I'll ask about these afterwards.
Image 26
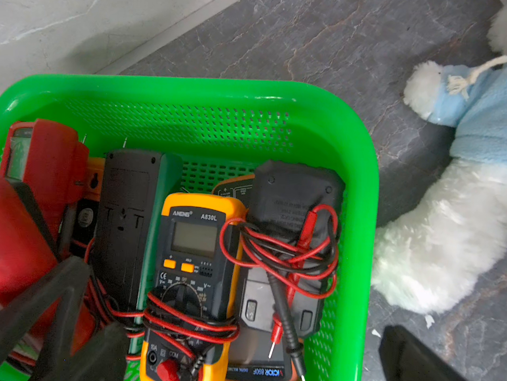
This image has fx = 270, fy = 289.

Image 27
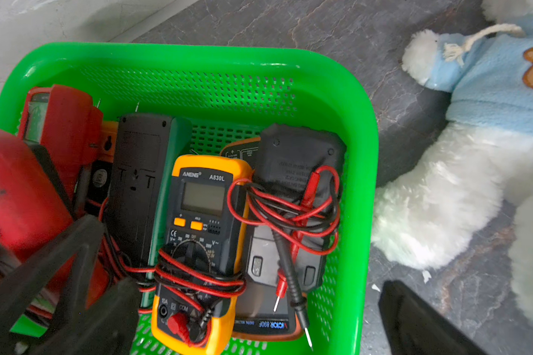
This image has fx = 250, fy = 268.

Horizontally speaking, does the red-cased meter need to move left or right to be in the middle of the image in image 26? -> right
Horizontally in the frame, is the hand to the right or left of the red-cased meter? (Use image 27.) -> right
